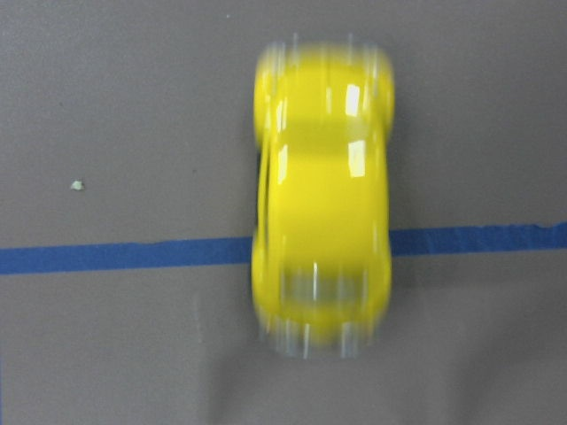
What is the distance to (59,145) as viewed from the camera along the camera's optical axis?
0.16 meters

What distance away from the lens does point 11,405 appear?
0.507 ft

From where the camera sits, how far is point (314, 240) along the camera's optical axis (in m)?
0.12

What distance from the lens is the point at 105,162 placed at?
0.16 meters

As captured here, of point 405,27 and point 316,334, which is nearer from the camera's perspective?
point 316,334

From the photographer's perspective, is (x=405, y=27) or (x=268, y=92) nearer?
(x=268, y=92)

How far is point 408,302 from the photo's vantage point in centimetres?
15.6

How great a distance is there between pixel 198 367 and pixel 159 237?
51 mm

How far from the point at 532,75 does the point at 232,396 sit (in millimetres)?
170

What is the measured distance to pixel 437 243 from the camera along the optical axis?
0.516 ft

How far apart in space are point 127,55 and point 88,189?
0.06 metres

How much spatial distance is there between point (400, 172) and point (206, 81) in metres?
0.08

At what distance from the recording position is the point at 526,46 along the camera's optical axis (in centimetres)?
16.1

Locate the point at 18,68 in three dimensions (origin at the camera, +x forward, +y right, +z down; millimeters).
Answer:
(162, -105, -58)

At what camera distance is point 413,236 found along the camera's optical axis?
0.517 ft

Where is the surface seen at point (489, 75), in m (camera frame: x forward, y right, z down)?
(0.161, 0.081, -0.054)

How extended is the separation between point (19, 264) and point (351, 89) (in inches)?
5.47

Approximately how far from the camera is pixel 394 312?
0.16 metres

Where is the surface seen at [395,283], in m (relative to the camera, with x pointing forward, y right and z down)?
(0.157, 0.043, 0.027)

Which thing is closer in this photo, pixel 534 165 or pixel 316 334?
pixel 316 334

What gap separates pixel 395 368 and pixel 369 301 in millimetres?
47
